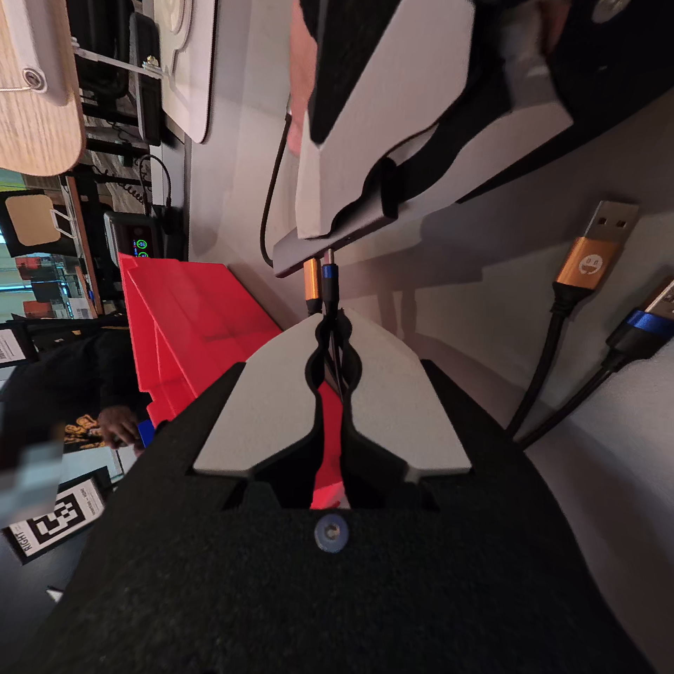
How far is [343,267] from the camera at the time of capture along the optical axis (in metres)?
0.206

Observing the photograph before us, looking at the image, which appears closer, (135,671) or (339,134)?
(135,671)

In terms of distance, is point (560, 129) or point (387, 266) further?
point (387, 266)

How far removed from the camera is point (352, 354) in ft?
0.322

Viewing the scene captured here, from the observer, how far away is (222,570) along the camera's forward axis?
4.5cm

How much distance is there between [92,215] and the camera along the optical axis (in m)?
1.926

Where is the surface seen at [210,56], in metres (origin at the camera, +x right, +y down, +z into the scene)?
(-0.121, -0.267, 0.269)

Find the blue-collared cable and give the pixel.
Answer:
(330,279)

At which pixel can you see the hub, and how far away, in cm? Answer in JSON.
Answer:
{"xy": [328, 248], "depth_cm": 13.3}

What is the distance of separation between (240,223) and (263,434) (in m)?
0.286

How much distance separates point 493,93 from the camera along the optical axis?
0.254ft

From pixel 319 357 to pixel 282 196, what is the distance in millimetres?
194

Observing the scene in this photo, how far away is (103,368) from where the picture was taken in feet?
3.156

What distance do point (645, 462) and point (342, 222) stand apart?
0.502ft

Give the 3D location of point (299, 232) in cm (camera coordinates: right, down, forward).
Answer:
(-1.8, -5.0, 13.6)

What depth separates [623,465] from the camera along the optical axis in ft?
0.377

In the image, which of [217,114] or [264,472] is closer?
[264,472]

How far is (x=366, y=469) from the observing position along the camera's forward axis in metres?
0.070

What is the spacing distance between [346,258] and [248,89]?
0.599ft
